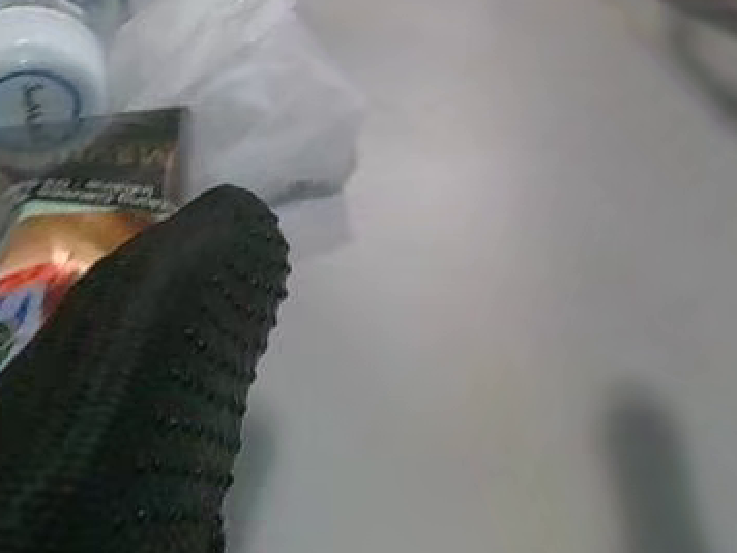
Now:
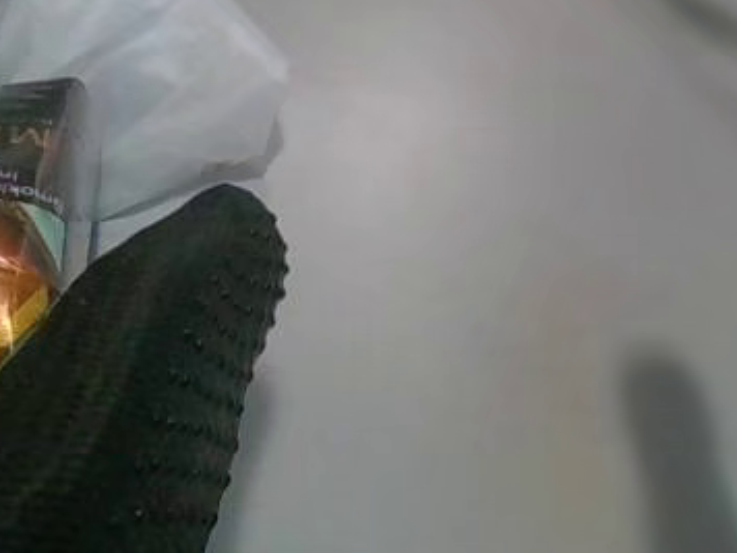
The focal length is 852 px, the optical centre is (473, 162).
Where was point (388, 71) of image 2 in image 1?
[446, 99]
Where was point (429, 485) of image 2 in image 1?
[498, 462]
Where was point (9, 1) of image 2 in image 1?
[116, 34]
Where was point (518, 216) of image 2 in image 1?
[567, 230]
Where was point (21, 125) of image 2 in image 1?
[149, 147]
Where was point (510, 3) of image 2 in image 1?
[553, 36]
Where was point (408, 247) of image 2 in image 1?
[471, 256]
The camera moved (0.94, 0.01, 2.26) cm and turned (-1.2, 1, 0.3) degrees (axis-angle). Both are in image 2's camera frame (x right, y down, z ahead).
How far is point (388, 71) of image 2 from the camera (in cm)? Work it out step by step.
Match in image 1: (446, 99)
Lens distortion: small
Without the rotation = (446, 99) rotated by (1.2, -1, -0.3) degrees = (431, 81)
Shift in x = 431 − 388 = 43 px
Pixels from centre = 431 − 473 = -42 px
Depth = (focal length × move right − pixels from centre × move ahead) / shift = (852 × 0.94 − (-42) × 2.26) / 43 = (800.88 − (-94.92)) / 43 = 895.8 / 43 = 20.8 cm
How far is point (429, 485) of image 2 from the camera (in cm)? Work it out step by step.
Match in image 1: (498, 462)
Lens distortion: small
Without the rotation = (498, 462) rotated by (1.2, -1, -0.3) degrees = (485, 442)
Shift in x = 485 − 429 = 56 px
Pixels from centre = 485 − 473 = 12 px
Depth = (focal length × move right − pixels from centre × move ahead) / shift = (852 × 0.94 − 12 × 2.26) / 56 = (800.88 − 27.12) / 56 = 773.76 / 56 = 13.8 cm
